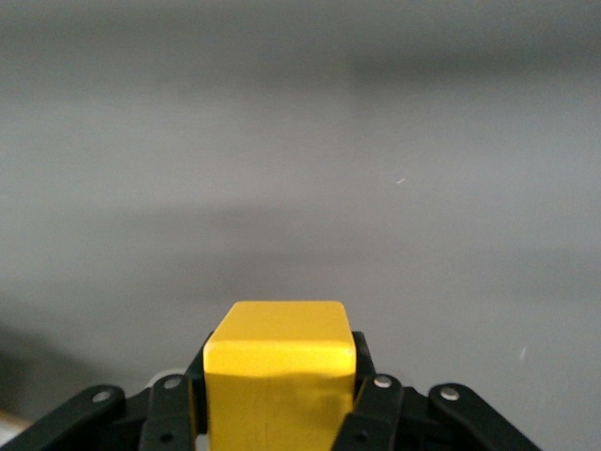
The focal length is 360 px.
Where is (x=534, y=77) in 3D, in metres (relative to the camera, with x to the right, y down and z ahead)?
(0.228, -0.147, 0.354)

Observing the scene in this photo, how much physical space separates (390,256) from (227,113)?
0.243 meters

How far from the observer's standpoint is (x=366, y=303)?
0.435 metres

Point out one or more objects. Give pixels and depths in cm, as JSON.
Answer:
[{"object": "yellow cube", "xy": [280, 376], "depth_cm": 11.2}]

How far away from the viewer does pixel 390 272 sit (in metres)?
0.422

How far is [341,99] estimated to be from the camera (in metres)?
0.381

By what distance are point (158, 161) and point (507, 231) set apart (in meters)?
0.402

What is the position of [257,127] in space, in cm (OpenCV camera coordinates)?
(-5.0, -10.9, 39.9)

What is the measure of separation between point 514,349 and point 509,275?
94 mm

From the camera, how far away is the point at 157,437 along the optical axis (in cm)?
8.6

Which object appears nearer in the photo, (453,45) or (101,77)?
(453,45)

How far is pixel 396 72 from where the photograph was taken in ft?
1.207

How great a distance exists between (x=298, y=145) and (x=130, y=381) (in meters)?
0.406

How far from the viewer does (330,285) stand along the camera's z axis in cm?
43.5

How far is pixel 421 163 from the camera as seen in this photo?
38.7 cm

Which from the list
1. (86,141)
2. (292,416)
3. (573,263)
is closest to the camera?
(292,416)

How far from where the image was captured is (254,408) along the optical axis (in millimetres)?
112

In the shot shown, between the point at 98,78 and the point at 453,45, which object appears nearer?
the point at 453,45
